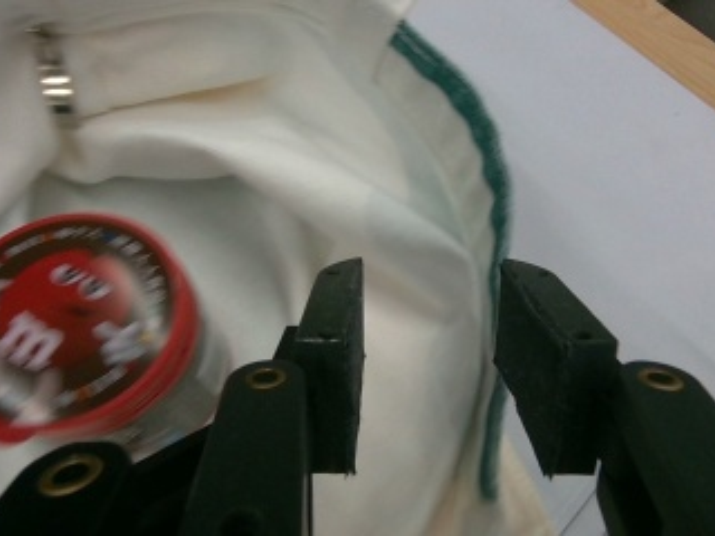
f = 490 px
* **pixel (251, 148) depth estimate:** 8 in
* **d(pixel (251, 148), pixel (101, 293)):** 3 in
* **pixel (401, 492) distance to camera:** 7 in
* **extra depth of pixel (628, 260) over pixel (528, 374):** 6 in
